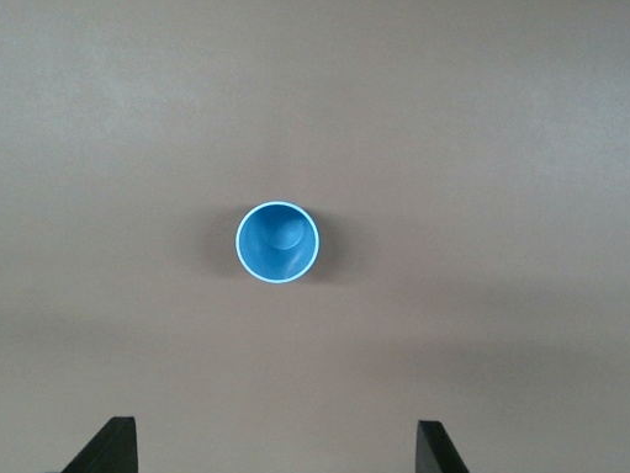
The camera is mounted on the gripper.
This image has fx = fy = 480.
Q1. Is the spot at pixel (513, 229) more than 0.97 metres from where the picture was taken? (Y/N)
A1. N

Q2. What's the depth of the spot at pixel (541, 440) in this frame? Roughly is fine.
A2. 0.59 metres

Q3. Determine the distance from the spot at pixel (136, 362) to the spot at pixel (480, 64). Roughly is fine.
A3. 0.53 metres

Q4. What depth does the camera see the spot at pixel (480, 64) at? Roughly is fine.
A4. 0.53 metres

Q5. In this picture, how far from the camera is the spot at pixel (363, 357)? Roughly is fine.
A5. 0.58 metres

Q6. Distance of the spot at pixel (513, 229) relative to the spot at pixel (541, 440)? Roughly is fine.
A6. 0.28 metres

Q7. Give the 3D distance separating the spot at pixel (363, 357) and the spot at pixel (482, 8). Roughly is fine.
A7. 0.42 metres

